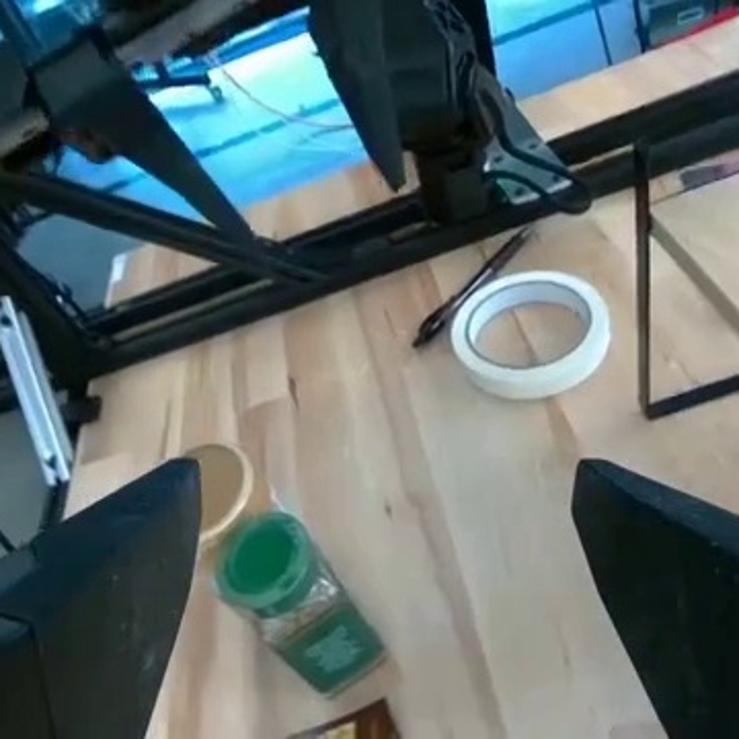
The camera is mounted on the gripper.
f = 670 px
[request] On a slide of this picture viewed from its reverse side, which way from the white tape roll is the jar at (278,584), right or left?
[reply] right
[request] If a sheet slid horizontally across the camera's lens and covered the jar before the white tape roll, which side did it come in from, right or left?
[reply] left
[request] If the camera focused exactly on the jar, would the white tape roll be blurred because it lies behind the focus or in front of the focus?
[reply] behind the focus
[request] Scanning this photo from bottom to top, which of the white tape roll or the jar do you reach last?
[reply] the white tape roll
[request] If the jar gets picked up only if it is not farther from the camera than the white tape roll, does the jar get picked up?
[reply] yes
